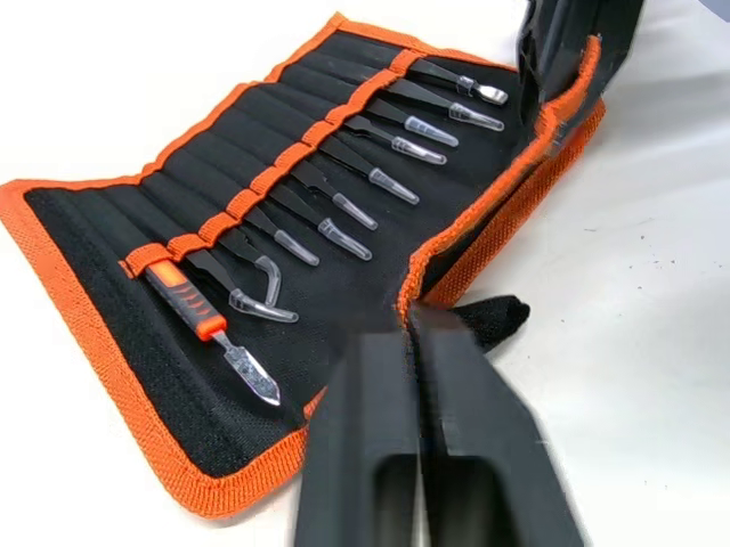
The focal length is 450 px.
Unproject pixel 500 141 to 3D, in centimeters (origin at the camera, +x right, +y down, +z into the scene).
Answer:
(5.4, -5.2, 17.5)

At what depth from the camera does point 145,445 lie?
12.3cm

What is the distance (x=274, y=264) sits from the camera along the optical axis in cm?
15.4

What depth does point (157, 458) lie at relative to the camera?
12.0cm

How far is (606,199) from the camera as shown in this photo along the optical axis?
6.25 inches

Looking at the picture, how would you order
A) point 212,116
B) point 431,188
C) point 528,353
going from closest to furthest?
point 528,353 → point 431,188 → point 212,116

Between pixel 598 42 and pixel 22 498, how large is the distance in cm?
22.4

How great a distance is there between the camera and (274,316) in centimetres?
14.3

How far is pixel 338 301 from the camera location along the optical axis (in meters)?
0.146

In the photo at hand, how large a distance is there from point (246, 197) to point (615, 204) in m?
0.135

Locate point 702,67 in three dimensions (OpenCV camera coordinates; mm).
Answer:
(143, -87, 186)

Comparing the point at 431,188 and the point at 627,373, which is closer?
the point at 627,373

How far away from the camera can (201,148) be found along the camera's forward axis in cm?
19.8

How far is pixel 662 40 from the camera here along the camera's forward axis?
20.1 cm

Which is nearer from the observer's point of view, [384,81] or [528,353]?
[528,353]

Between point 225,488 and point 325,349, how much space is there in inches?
1.81

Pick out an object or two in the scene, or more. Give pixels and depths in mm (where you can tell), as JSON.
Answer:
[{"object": "orange stitched band", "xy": [285, 171]}, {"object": "short black strap", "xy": [492, 318], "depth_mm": 137}]

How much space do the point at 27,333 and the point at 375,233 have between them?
140 millimetres
